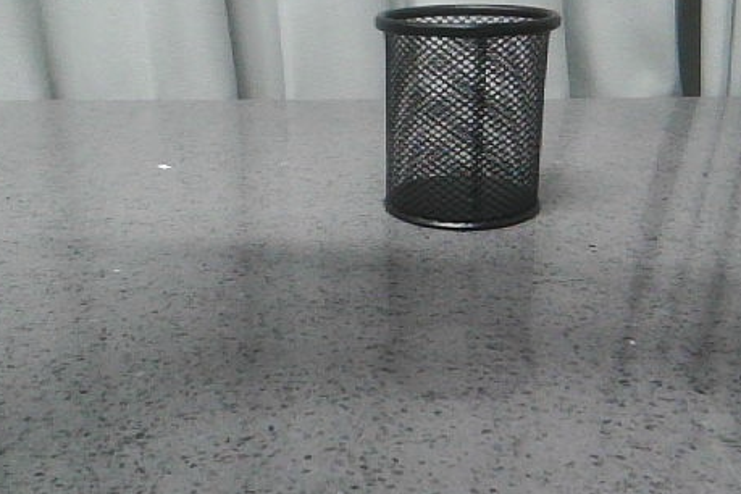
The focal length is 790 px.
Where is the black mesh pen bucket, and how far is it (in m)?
(472, 163), 0.370 m
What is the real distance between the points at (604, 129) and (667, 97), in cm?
6.1
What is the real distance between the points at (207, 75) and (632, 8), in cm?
36.6
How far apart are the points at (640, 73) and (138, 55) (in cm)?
44.3
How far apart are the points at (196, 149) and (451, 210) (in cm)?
37.1
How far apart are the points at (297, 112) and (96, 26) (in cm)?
19.3
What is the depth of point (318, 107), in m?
0.68
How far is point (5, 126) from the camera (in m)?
0.68
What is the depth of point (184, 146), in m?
0.68
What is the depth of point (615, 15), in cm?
68.7
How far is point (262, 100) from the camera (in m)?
0.72
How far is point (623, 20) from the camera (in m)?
0.69
